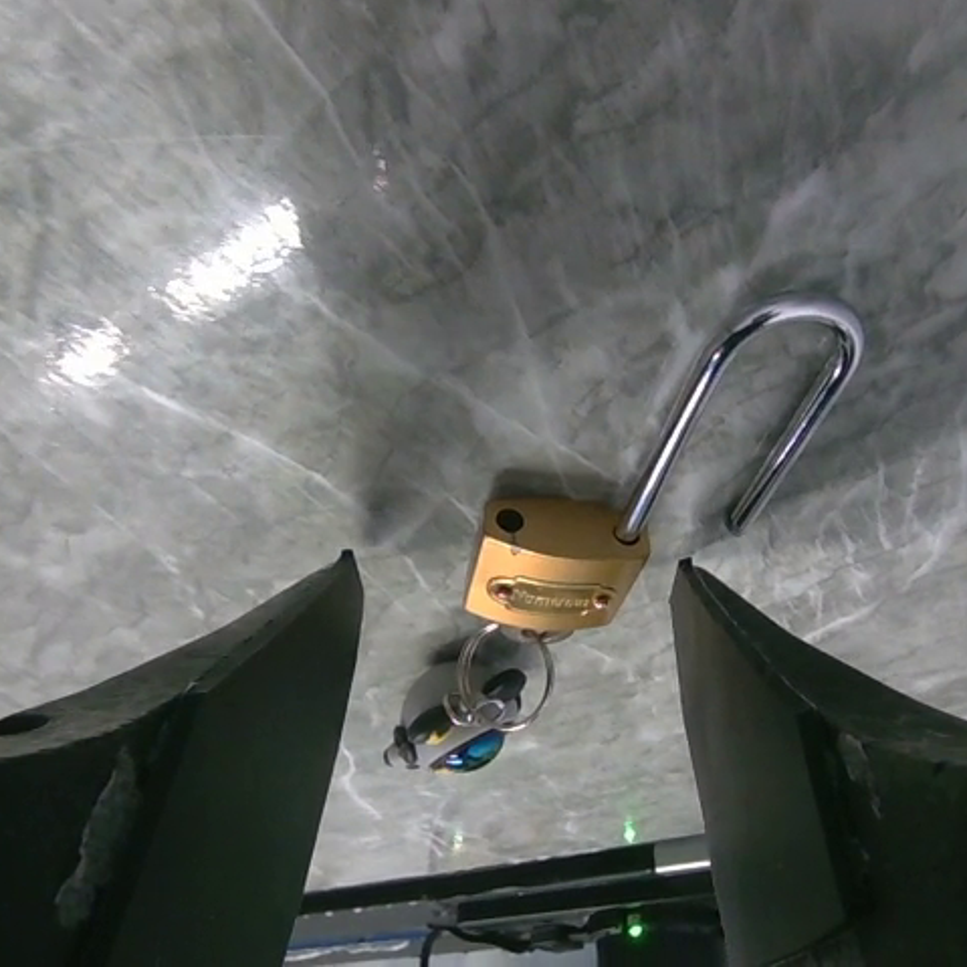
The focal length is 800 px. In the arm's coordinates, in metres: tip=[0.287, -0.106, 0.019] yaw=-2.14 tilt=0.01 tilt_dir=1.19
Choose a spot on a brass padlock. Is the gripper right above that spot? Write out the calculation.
Brass padlock: at (556, 568)
Going straight down, the gripper lands at: (513, 576)
Error right in the image ≈ 0.007 m
Error up in the image ≈ 0.011 m
Image right, in the arm's axes = (cos(yaw), sin(yaw)) = (cos(-2.14), sin(-2.14)) = (-0.539, -0.842)
Image up, in the arm's axes = (-sin(yaw), cos(yaw)) = (0.842, -0.539)
Move = error right × image right + error up × image up = 0.007 × (-0.539, -0.842) + 0.011 × (0.842, -0.539) = (0.005, -0.012) m
Target = tip + move = (0.287, -0.106) + (0.005, -0.012) = (0.292, -0.118) m
Distance to move = √(0.005² + (-0.012)²) = 0.013 m
Lined up (within 0.02 m)? 0.013 < 0.02, so yes
